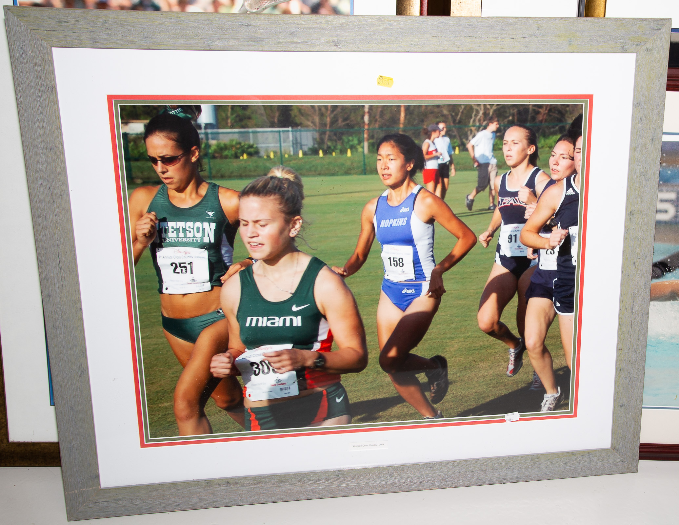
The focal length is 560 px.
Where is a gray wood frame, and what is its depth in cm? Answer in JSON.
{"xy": [318, 35], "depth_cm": 70.5}
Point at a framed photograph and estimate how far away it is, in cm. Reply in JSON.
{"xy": [333, 159], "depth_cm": 74.3}
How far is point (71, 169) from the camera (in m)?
0.709
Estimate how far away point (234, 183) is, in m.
0.743
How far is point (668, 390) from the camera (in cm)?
89.7
